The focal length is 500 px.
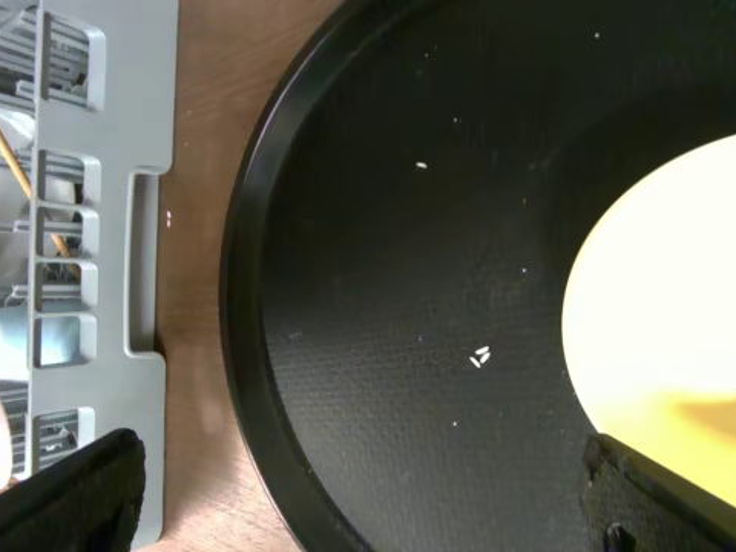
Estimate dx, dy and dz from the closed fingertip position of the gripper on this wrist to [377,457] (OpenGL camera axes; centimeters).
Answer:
(0.8, -7.0, -19.1)

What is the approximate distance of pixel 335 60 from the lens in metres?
0.302

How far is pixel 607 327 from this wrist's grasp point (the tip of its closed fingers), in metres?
0.131

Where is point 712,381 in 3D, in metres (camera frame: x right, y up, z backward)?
(0.127, -0.039, -0.184)

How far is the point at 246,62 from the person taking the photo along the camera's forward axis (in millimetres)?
365

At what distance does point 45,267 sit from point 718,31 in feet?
1.345

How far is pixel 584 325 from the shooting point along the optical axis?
0.593 feet

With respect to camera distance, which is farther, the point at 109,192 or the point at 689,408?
the point at 109,192

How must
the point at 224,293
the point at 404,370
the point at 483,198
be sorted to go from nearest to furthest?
the point at 483,198, the point at 404,370, the point at 224,293

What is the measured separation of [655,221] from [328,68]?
210mm

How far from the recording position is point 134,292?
1.324ft

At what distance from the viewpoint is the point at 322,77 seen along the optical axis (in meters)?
0.309

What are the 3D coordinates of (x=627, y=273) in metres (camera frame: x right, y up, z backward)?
(0.095, 0.001, -0.184)

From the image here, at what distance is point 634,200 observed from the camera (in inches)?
6.62

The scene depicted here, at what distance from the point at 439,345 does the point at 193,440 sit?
9.60 inches

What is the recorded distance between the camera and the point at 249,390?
338 mm

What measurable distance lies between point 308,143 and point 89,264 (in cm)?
19.6

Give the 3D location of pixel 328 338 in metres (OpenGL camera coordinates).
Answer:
(-0.024, -0.038, -0.308)

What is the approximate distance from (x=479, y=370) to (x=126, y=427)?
0.298m

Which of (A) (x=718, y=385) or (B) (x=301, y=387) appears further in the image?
(B) (x=301, y=387)

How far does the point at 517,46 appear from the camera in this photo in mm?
239

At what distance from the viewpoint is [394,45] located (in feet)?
0.919

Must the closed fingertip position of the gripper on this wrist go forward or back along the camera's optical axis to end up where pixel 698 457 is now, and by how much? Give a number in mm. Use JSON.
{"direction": "forward", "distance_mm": 75}

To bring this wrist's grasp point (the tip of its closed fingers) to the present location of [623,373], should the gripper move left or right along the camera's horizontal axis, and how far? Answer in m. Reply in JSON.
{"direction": "right", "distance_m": 0.097}

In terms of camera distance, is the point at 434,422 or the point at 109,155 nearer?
the point at 434,422

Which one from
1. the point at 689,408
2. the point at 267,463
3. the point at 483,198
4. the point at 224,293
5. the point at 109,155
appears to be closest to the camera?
the point at 689,408

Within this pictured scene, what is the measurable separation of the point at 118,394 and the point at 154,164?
18.8 cm
